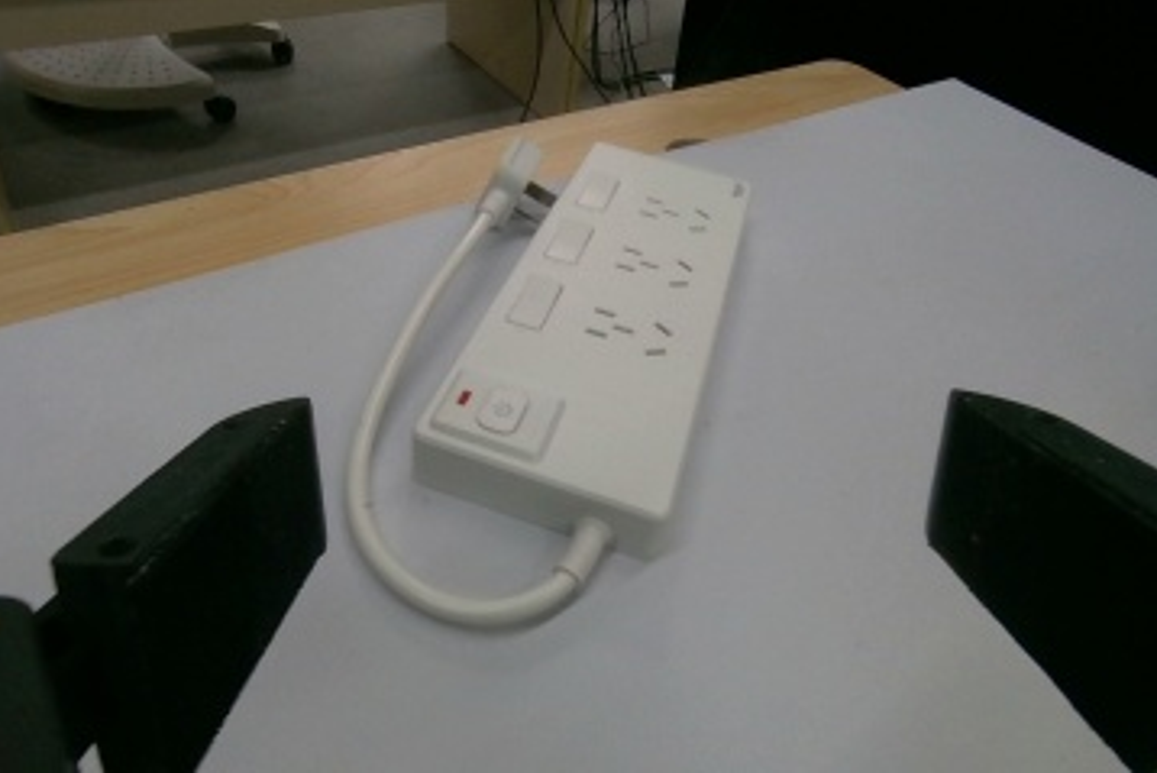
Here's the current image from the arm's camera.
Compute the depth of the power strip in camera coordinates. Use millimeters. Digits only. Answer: 235
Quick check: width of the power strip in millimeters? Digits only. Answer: 84
